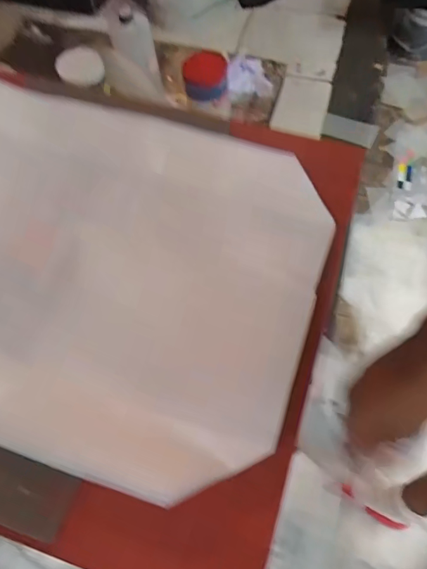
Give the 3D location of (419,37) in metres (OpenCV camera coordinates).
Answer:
(0.797, -0.957, 1.719)

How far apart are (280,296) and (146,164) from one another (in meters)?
0.170

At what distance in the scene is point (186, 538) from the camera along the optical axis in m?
0.294

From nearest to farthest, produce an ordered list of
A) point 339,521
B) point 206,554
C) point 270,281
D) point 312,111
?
point 206,554 → point 270,281 → point 339,521 → point 312,111

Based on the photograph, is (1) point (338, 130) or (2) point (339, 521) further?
(1) point (338, 130)

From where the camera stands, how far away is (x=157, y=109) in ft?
3.335

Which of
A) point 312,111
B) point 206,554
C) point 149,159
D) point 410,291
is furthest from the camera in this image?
point 312,111

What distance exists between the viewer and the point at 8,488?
0.298 metres

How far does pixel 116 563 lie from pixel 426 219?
146.0cm

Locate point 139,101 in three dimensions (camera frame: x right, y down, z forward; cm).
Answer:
(-16.7, -41.4, 100.2)

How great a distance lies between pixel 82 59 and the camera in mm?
904

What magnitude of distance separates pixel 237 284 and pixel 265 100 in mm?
860

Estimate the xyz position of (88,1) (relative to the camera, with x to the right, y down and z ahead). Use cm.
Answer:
(-52.9, -119.5, 187.4)

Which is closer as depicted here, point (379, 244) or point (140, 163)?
point (140, 163)

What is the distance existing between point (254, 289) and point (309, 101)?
5.090 feet

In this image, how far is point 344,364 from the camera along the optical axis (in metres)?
1.196

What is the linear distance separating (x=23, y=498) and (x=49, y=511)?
0.020 meters

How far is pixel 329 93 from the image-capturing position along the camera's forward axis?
1.665 metres

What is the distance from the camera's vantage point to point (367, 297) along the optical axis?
4.392 ft

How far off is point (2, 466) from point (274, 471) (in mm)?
187

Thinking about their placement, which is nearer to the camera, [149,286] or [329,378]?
[149,286]

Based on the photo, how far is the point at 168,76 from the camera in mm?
1135

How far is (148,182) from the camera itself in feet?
1.283
